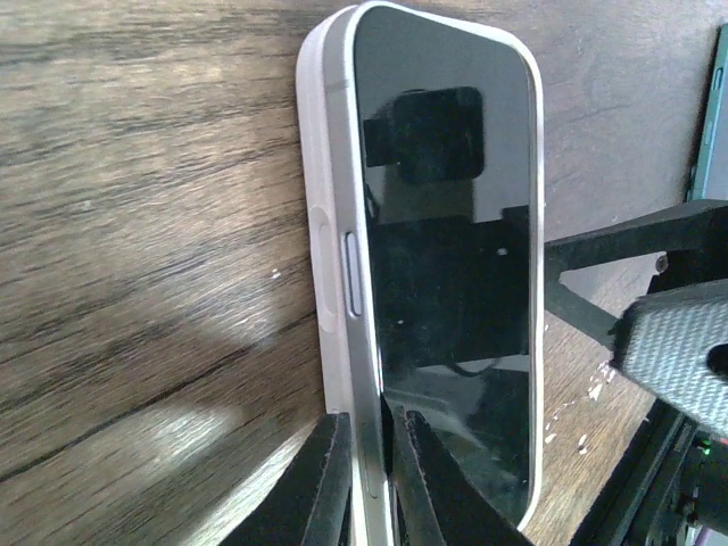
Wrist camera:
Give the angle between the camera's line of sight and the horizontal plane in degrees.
48°
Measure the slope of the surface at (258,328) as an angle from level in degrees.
0°
